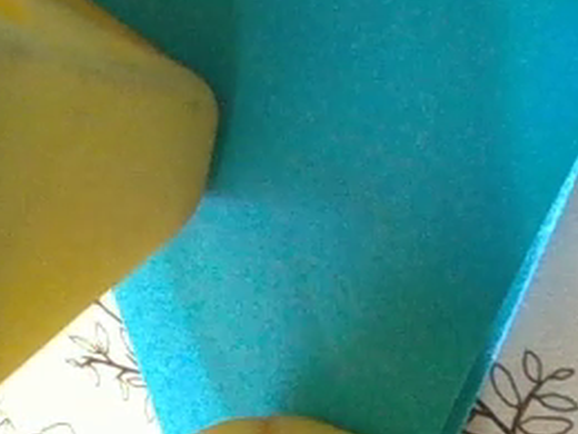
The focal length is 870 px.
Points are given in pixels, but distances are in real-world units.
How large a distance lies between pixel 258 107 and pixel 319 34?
0.033ft

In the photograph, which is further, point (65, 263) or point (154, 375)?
point (154, 375)

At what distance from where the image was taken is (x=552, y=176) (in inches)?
2.85

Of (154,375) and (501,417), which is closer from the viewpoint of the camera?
(501,417)

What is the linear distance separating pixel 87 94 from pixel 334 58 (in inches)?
0.94

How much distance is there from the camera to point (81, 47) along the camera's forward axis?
0.068m

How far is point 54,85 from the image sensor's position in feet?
0.208

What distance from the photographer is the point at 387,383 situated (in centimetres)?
8.6

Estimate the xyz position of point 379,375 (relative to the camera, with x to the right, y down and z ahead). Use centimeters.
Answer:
(0.9, 1.5, 8.6)

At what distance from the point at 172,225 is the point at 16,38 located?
0.031m

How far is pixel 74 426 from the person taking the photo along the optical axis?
0.115 metres

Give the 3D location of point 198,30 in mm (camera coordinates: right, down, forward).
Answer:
(-9, -19, 86)

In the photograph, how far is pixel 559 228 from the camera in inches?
2.94

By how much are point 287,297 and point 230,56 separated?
0.025 metres

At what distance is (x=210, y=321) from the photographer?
9.6cm

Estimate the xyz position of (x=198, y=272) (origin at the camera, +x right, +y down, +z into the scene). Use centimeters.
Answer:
(-1.0, 0.6, 9.5)

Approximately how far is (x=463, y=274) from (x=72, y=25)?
0.134ft

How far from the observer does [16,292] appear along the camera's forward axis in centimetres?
6.9

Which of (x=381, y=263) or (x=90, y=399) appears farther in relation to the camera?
(x=90, y=399)

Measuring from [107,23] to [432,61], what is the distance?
0.107ft

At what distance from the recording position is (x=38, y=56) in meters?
0.061
